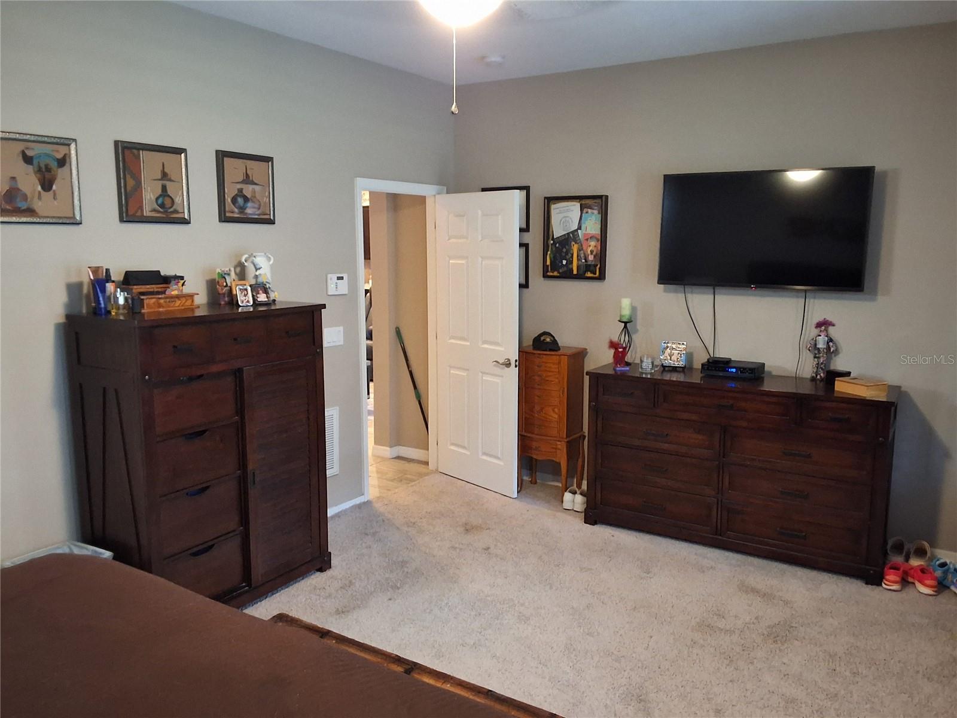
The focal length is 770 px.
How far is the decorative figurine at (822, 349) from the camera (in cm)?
434.9
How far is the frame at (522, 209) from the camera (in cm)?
556.7
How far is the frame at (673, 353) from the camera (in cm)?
467.7
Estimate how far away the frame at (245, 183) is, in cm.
411.9
